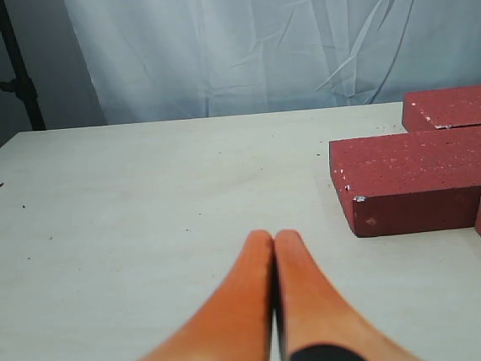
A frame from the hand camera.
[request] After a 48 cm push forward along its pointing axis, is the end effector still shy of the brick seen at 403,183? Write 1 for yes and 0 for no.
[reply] 0
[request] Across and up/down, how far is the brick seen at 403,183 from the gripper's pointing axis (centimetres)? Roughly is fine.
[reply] Right: 13 cm, down: 9 cm.
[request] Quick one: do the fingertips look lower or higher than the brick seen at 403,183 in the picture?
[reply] Lower.
